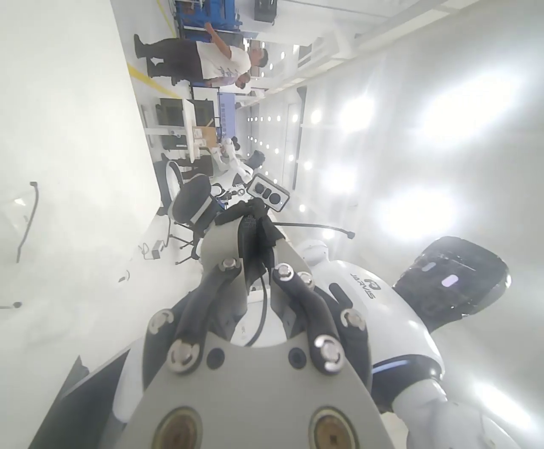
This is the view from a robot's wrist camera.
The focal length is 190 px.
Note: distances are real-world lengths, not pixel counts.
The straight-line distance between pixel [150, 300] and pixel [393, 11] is 20.5 feet.
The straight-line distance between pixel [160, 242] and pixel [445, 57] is 16.4 feet.
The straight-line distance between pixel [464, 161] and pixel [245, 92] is 18.6 feet.
